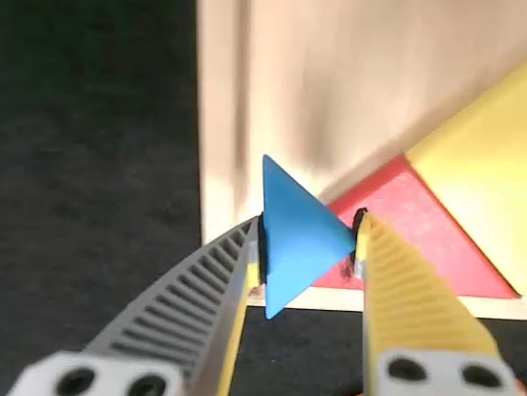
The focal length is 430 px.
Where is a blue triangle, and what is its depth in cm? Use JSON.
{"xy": [297, 238], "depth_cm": 11.4}
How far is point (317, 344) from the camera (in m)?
0.172
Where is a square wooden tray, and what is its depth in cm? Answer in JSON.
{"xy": [317, 82], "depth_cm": 12.6}
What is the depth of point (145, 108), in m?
0.132
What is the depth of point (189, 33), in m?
0.123
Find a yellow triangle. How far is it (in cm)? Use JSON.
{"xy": [509, 159], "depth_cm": 13.3}
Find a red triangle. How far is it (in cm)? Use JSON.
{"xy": [418, 231], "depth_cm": 14.3}
